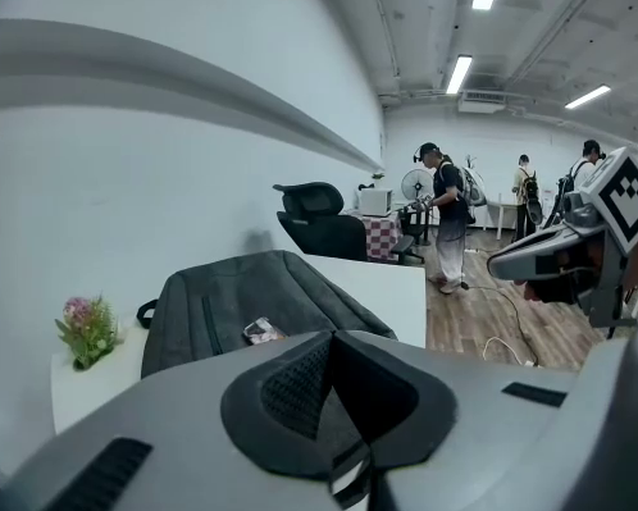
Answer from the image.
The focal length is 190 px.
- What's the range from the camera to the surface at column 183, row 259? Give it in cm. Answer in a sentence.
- Looking through the camera, the surface at column 183, row 259 is about 65.5 centimetres away.
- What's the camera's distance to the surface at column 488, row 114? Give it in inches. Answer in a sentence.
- From the lens, the surface at column 488, row 114 is about 112.6 inches away.
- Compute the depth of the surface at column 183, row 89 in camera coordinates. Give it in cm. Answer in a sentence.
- In camera coordinates, the surface at column 183, row 89 has a depth of 49.6 centimetres.
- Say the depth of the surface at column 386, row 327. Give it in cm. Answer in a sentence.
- Seen from the camera, the surface at column 386, row 327 lies at a depth of 25.6 centimetres.
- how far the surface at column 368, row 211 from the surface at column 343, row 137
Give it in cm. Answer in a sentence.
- The direct distance between the surface at column 368, row 211 and the surface at column 343, row 137 works out to 76.0 centimetres.
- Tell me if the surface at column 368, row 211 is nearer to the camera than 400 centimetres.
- Yes.
